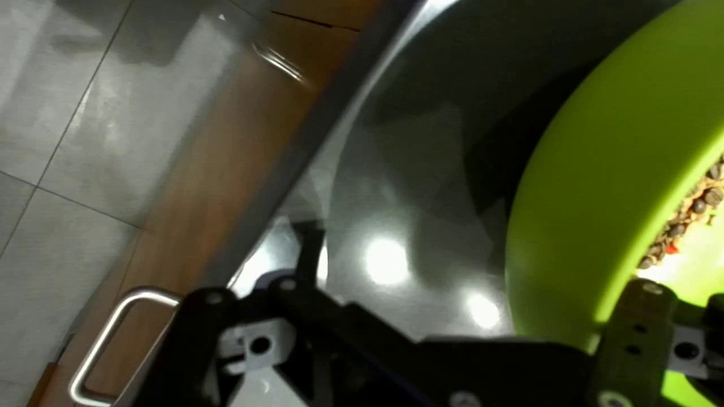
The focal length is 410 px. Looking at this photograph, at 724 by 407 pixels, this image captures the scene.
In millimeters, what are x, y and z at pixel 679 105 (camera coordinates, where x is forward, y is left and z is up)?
(98, -74, 23)

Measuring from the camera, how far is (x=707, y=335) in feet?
0.36

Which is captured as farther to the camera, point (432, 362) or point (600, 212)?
point (600, 212)

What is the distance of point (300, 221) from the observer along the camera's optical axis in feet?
0.52

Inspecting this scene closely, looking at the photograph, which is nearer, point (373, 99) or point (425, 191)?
point (373, 99)

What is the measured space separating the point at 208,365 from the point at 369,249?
9.7cm

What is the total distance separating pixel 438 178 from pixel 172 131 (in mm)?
977

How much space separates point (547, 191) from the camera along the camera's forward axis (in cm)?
12.8

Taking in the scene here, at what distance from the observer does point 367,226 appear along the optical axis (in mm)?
169

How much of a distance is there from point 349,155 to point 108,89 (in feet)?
3.23

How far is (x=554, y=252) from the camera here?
12.1 centimetres

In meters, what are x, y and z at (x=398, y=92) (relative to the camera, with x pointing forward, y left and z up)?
(0.148, -0.012, 0.040)

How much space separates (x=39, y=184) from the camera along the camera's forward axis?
969mm

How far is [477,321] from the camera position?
0.21m

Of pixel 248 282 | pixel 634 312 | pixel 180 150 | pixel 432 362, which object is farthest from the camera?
pixel 180 150

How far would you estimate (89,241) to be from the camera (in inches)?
41.88

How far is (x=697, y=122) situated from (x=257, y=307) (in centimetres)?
11.5
